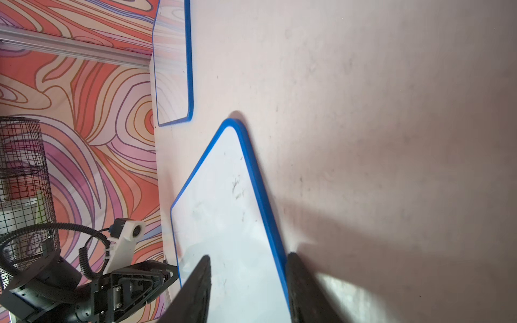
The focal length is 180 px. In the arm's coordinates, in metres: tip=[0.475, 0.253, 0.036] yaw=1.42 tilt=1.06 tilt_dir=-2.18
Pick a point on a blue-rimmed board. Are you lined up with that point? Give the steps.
Blue-rimmed board: at (221, 213)
Going straight down, the gripper lands at: (281, 252)
Error right in the image: about -0.081 m
Error up in the image: about 0.000 m
Image right, in the arm's axes = (cos(yaw), sin(yaw)) = (cos(1.42), sin(1.42)) = (0.150, 0.989)
Image up, in the arm's axes = (-sin(yaw), cos(yaw)) = (-0.989, 0.150)
Move = error right * image right + error up * image up = -0.081 * (0.150, 0.989) + 0.000 * (-0.989, 0.150) = (-0.012, -0.080) m
Target = tip + move = (0.475, 0.253) + (-0.012, -0.080) = (0.463, 0.173) m
Length of the move = sqrt((-0.012)^2 + (-0.080)^2) = 0.081 m
Lined up (within 0.02 m)? 0.081 >= 0.02, so no
